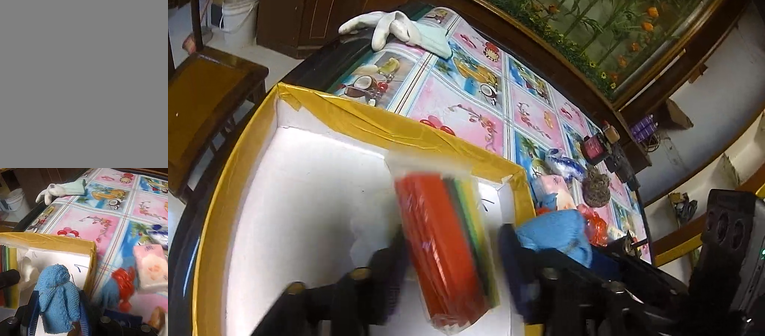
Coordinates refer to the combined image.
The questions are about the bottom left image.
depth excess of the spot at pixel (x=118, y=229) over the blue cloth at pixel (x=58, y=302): 168 mm
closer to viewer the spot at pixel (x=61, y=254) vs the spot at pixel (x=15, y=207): the spot at pixel (x=61, y=254)
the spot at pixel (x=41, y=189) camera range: 1354 mm
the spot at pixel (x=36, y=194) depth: 1445 mm
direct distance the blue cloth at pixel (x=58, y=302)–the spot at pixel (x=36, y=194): 1618 mm
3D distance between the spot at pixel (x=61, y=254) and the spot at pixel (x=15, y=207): 1781 mm
